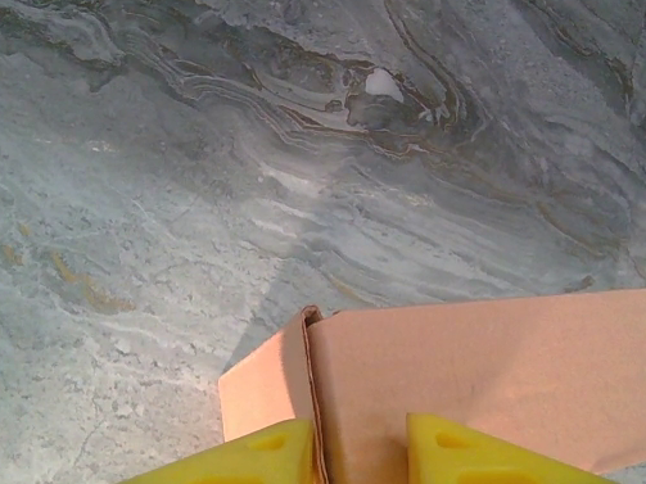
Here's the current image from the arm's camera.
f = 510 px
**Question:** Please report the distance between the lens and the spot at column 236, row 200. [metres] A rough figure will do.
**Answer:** 0.21 m.

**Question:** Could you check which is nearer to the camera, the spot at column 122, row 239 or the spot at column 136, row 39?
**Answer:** The spot at column 122, row 239.

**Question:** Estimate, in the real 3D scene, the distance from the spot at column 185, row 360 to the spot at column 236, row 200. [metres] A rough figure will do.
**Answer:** 0.07 m.

